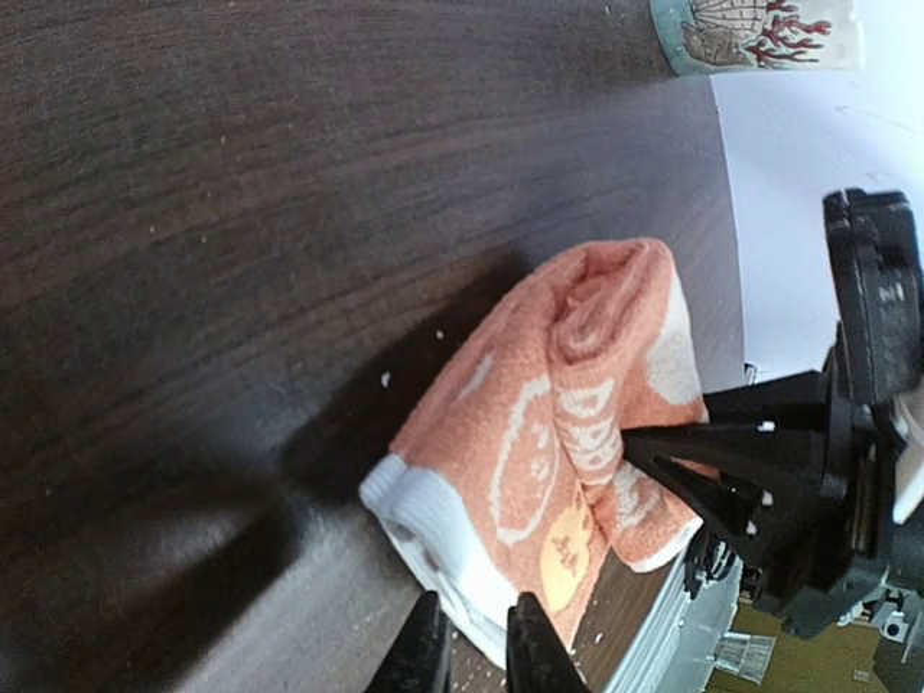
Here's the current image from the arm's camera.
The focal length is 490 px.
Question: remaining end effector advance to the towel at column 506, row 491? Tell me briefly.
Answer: Roughly 1.3 inches.

